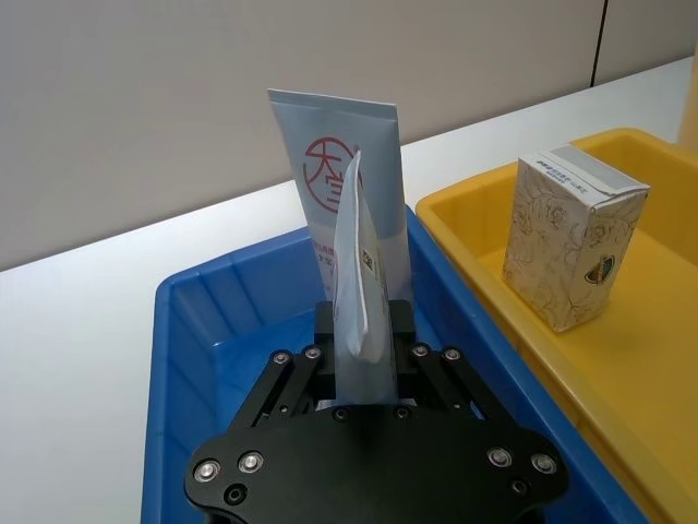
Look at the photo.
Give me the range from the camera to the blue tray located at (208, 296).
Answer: Maybe 305 mm.
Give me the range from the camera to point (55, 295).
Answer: Maybe 410 mm.
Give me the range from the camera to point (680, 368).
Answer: Maybe 246 mm.
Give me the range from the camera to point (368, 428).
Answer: Maybe 113 mm.
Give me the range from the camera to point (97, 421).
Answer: Maybe 302 mm.
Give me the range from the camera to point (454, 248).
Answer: Maybe 264 mm.
